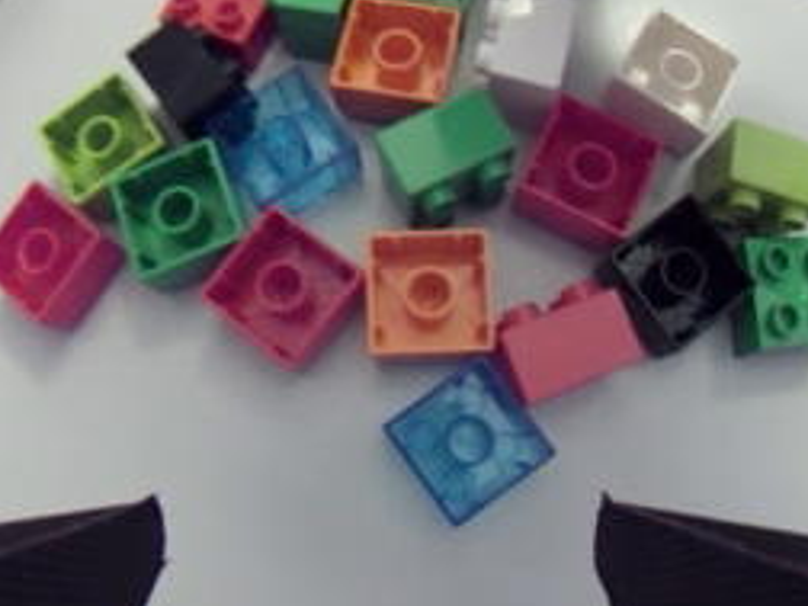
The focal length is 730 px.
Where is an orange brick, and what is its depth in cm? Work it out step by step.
Location: (431, 267)
Opposite edges: (429, 232), (429, 354)
Apparent span = 354 - 232 = 122 px
Physical span: about 3.2 cm
Distance from the camera = focal length * physical span / apparent span = 730 * 3.2 / 122 = 19.1 cm
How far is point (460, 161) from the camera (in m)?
0.178
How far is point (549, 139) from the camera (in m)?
0.193
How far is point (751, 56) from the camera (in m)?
0.210
